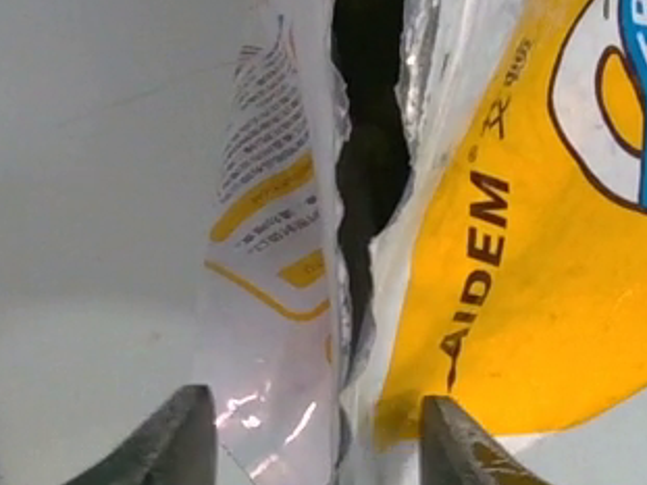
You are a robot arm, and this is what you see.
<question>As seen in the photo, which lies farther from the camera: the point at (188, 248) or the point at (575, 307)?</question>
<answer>The point at (188, 248)</answer>
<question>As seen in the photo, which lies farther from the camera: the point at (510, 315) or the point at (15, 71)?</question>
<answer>The point at (15, 71)</answer>
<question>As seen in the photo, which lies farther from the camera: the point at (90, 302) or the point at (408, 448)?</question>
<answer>The point at (90, 302)</answer>
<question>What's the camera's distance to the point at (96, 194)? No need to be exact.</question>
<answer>About 43 cm</answer>
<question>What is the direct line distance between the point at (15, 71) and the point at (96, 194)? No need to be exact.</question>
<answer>About 7 cm</answer>
